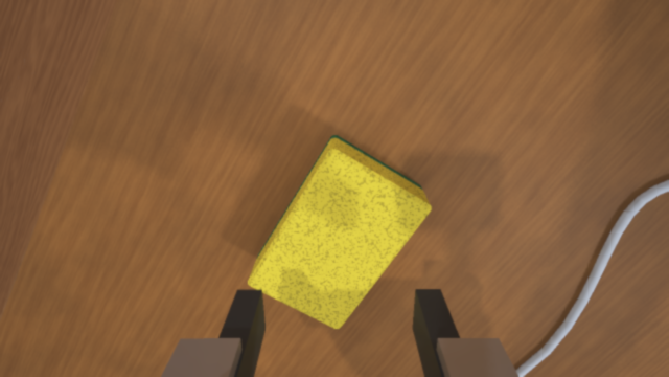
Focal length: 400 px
From the tips of the fingers, how far forward along the approach axis is the sponge at 339,234, in centimetres? No need to be exact. Answer: Approximately 5cm.
Project the fingertip-to-point 609,181 vector onto the approach axis: how long is it, in centimetres? No need to be exact. Answer: Approximately 8cm.
Report the distance point 279,100 lies ahead of the fingertips along the gripper's heading. In centimetres, please. No need to be exact. Answer: Roughly 8cm ahead of the tips.
Relative to my fingertips, how far to the side is point 279,100, in centimetres? No need to be exact. Answer: Close to 3cm to the left.
